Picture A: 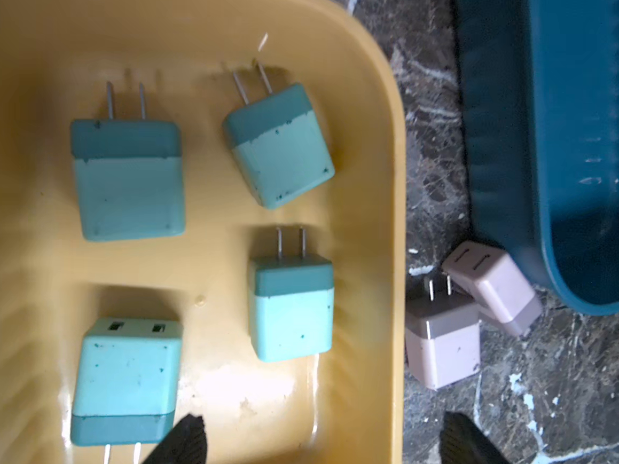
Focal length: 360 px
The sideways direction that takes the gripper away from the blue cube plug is right.
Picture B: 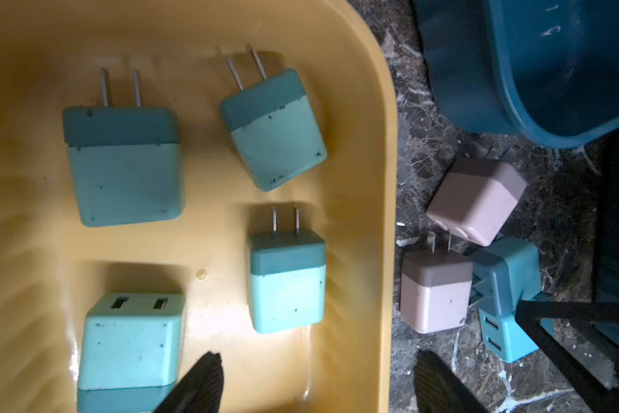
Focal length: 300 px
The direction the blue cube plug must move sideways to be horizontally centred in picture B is right.
